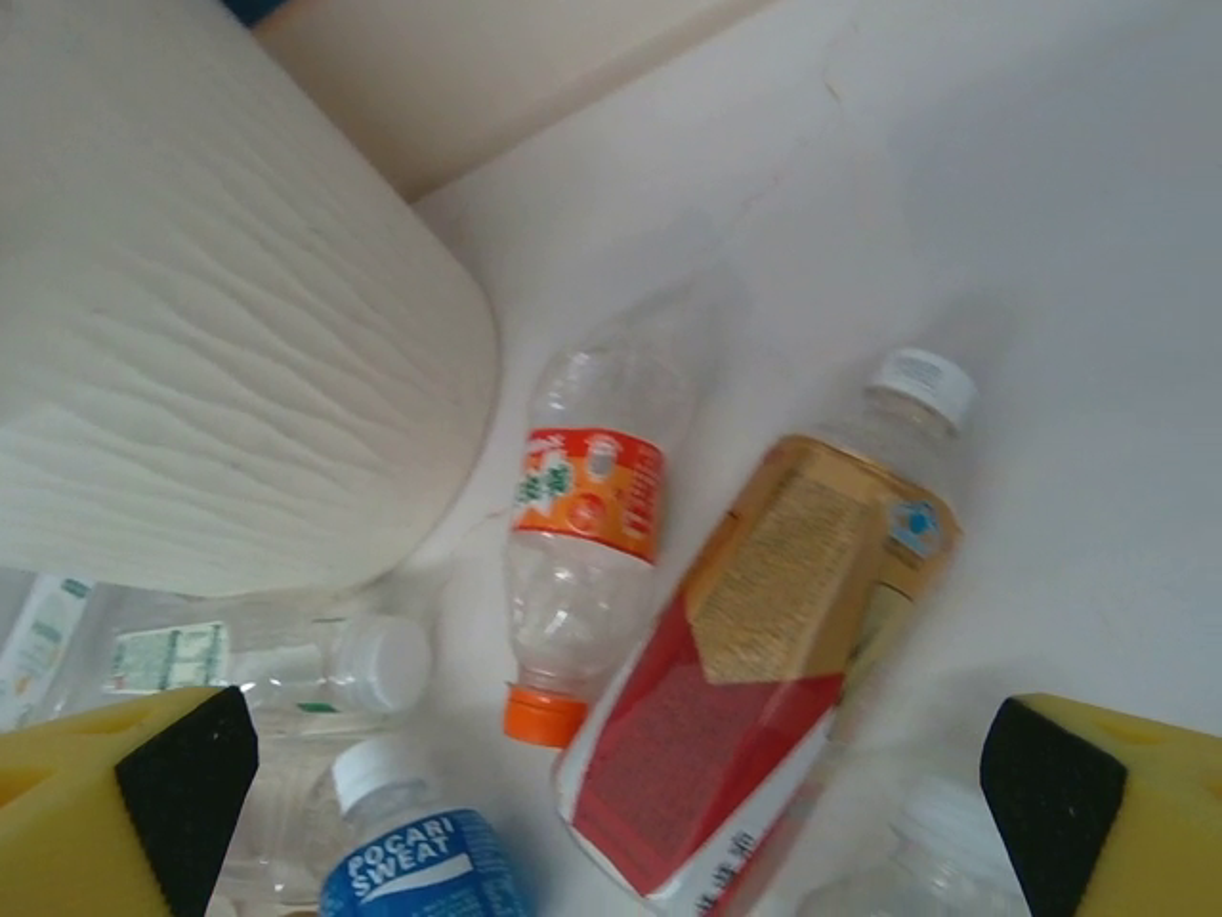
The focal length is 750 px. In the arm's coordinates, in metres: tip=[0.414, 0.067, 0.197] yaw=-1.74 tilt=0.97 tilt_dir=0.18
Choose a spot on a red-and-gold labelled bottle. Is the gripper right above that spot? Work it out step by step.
Red-and-gold labelled bottle: at (764, 690)
Where the gripper would land: (865, 771)
Error right in the image ≈ -0.014 m
Error up in the image ≈ 0.019 m
Image right, in the arm's axes = (cos(yaw), sin(yaw)) = (cos(-1.74), sin(-1.74)) = (-0.168, -0.986)
Image up, in the arm's axes = (-sin(yaw), cos(yaw)) = (0.986, -0.168)
Move = error right · image right + error up · image up = -0.014 · (-0.168, -0.986) + 0.019 · (0.986, -0.168) = (0.021, 0.011) m
New position = tip + move = (0.414, 0.067) + (0.021, 0.011) = (0.435, 0.078) m
Distance to move = √(0.021² + 0.011²) = 0.024 m
Lined up (within 0.02 m)? 0.024 ≥ 0.02, so no
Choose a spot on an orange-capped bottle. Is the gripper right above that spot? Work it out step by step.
Orange-capped bottle: at (583, 526)
Where the gripper would land: (865, 771)
Error right in the image ≈ -0.076 m
Error up in the image ≈ 0.078 m
Image right, in the arm's axes = (cos(yaw), sin(yaw)) = (cos(-1.74), sin(-1.74)) = (-0.168, -0.986)
Image up, in the arm's axes = (-sin(yaw), cos(yaw)) = (0.986, -0.168)
Move = error right · image right + error up · image up = -0.076 · (-0.168, -0.986) + 0.078 · (0.986, -0.168) = (0.090, 0.062) m
New position = tip + move = (0.414, 0.067) + (0.090, 0.062) = (0.504, 0.129) m
Distance to move = √(0.090² + 0.062²) = 0.109 m
Lined up (within 0.02 m)? 0.109 ≥ 0.02, so no
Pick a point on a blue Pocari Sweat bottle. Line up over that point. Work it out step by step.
Blue Pocari Sweat bottle: at (411, 870)
Where the gripper would land: (865, 771)
Error right in the image ≈ -0.137 m
Error up in the image ≈ -0.031 m
Image right, in the arm's axes = (cos(yaw), sin(yaw)) = (cos(-1.74), sin(-1.74)) = (-0.168, -0.986)
Image up, in the arm's axes = (-sin(yaw), cos(yaw)) = (0.986, -0.168)
Move = error right · image right + error up · image up = -0.137 · (-0.168, -0.986) + (-0.031) · (0.986, -0.168) = (-0.008, 0.140) m
New position = tip + move = (0.414, 0.067) + (-0.008, 0.140) = (0.406, 0.207) m
Distance to move = √((-0.008)² + 0.140²) = 0.140 m
Lined up before moving (within 0.02 m)? 0.140 ≥ 0.02, so no
